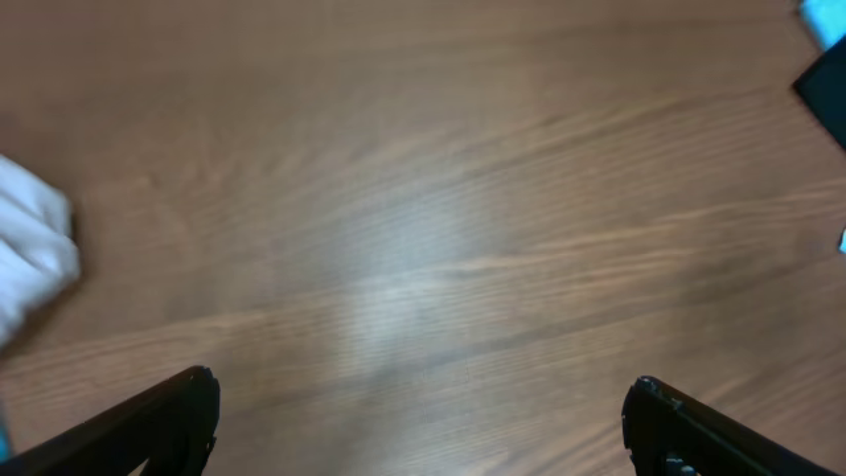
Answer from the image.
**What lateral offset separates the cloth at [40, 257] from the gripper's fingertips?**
Roughly 23.5 cm to the left.

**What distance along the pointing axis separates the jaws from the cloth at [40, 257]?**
Roughly 15.8 cm.

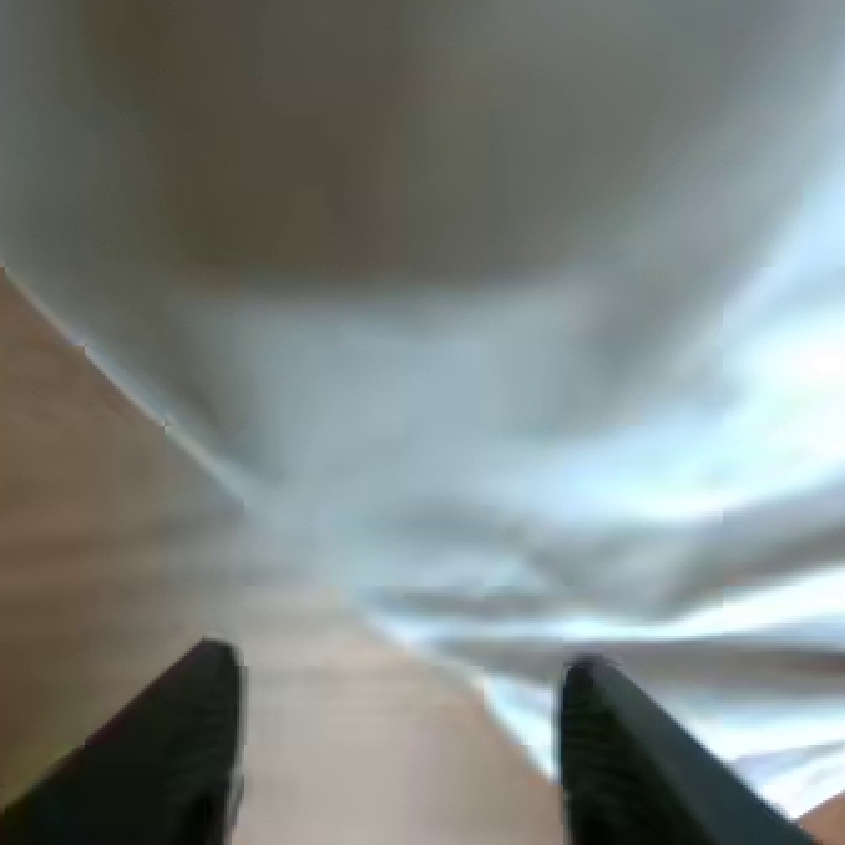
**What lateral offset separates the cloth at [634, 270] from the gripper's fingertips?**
Roughly 4.3 cm to the right.

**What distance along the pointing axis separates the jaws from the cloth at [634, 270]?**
Roughly 7.6 cm.

